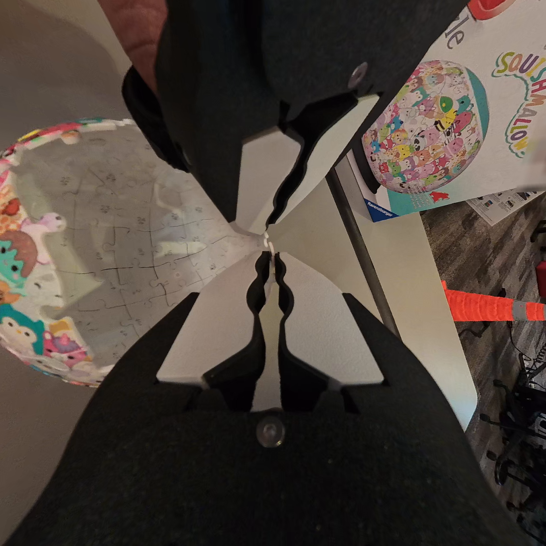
> When you look at this picture and think about how far things are from the camera, which would you say is nearer, the surface at column 467, row 506 or the surface at column 430, row 229?
Going with the surface at column 467, row 506.
> In this picture, how far from the camera is the surface at column 190, row 196?
Approximately 15.4 cm.
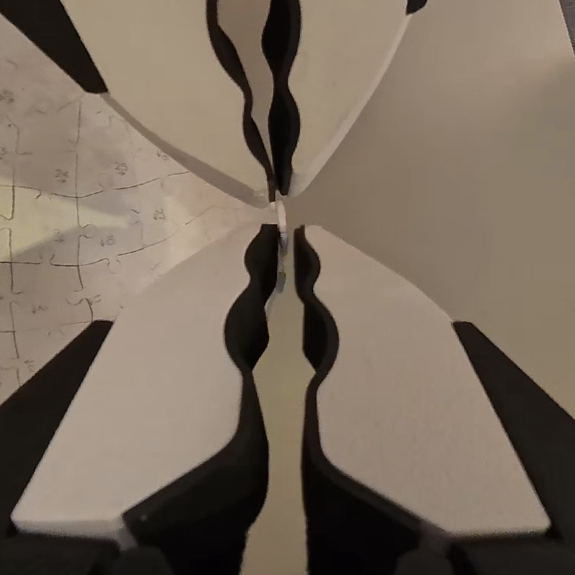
> When you look at this picture and think about how far things are from the camera, which would you say is nearer, the surface at column 67, row 248 or the surface at column 257, row 152?
Going with the surface at column 257, row 152.
> In this picture, how far from the camera is the surface at column 86, row 107?
Approximately 17.0 cm.
